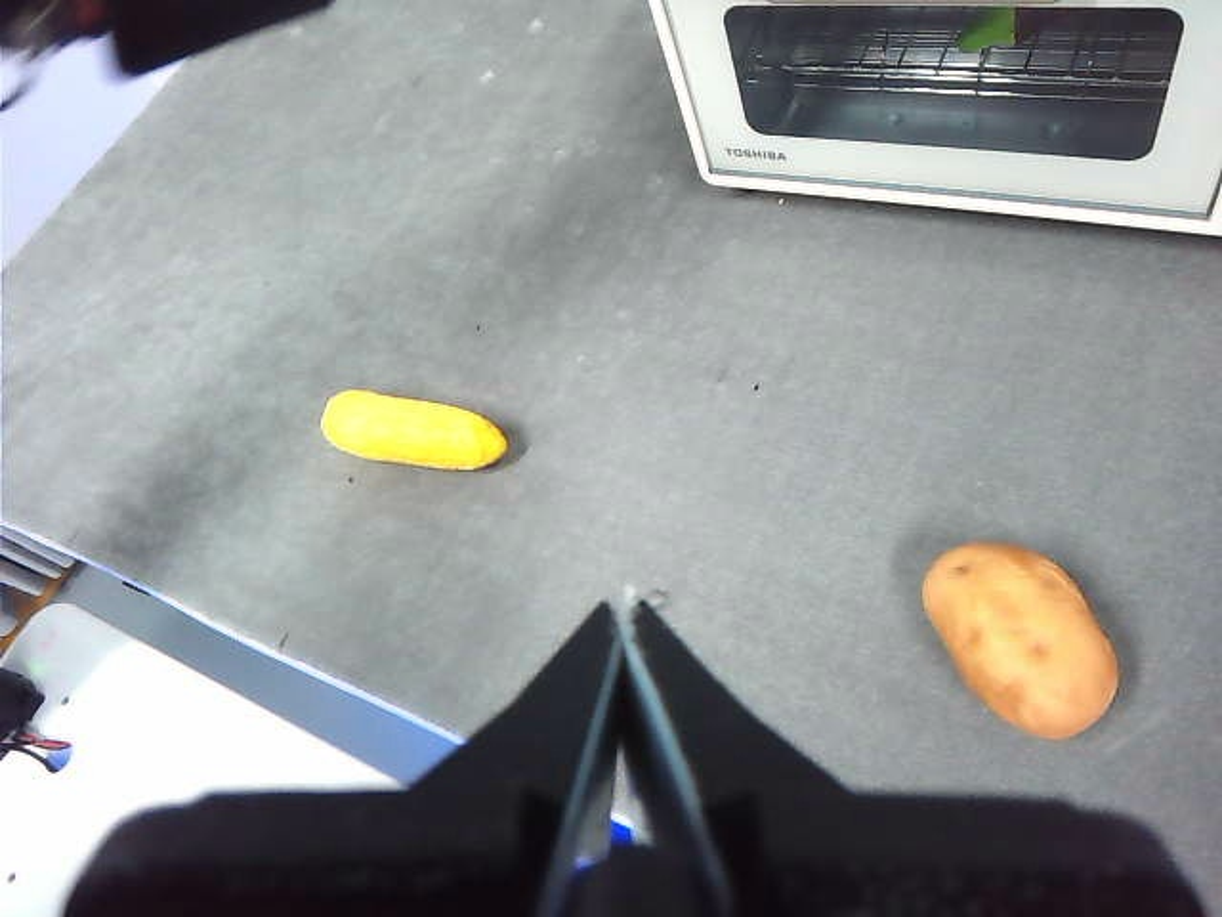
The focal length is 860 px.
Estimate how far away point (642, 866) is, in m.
0.10
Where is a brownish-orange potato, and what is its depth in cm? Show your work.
Position in the image: (1020, 631)
Edge pixels: (961, 672), (1086, 601)
Span in the image = √((1086 − 961)² + (672 − 601)²) = 144 px
Physical span ≈ 6.0 cm
Depth = focal length × physical span ÷ span in the image = 860 × 6.0 ÷ 144 = 35.8 cm
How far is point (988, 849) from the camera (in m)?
0.06
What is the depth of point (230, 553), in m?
0.58
